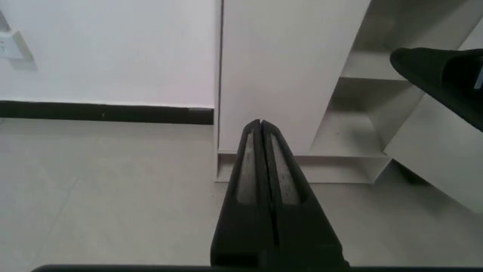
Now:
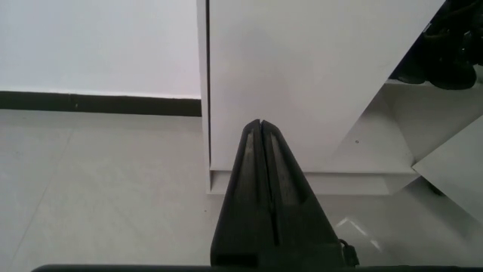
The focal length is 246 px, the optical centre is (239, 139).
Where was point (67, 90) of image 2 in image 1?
[98, 101]
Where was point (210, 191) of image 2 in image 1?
[217, 178]
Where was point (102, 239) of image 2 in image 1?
[127, 217]
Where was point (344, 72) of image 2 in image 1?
[314, 63]
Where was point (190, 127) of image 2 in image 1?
[198, 132]
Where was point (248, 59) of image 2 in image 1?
[249, 54]
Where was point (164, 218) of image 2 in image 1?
[179, 201]
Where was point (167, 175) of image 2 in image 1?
[180, 168]
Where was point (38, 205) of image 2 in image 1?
[72, 192]
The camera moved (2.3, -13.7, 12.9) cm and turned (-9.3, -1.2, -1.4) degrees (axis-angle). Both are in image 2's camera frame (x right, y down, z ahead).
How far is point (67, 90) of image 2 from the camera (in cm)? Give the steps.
Same point in image 1: (98, 101)
Lens distortion: small
Without the rotation = (98, 101) rotated by (9.3, 1.2, 1.4) degrees = (101, 56)
Parallax in x = 101 - 67 = 34 px
Pixels from centre = 101 - 239 = -138 px
Depth = (focal length * move right - pixels from centre * move ahead) / parallax = (246 * 2.3 - (-138) * 12.9) / 34 = (565.8 - (-1780.2)) / 34 = 2346 / 34 = 69.0 cm
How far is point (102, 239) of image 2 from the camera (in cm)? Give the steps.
Same point in image 1: (127, 217)
Lens distortion: small
Without the rotation = (127, 217) rotated by (9.3, 1.2, 1.4) degrees = (136, 172)
Parallax in y = 172 - 239 = -67 px
Pixels from centre = 172 - 139 = 33 px
Depth = (focal length * move down - pixels from centre * move ahead) / parallax = (246 * (-13.7) - 33 * 12.9) / (-67) = (-3370.2 - 425.7) / (-67) = -3795.9 / (-67) = 56.7 cm
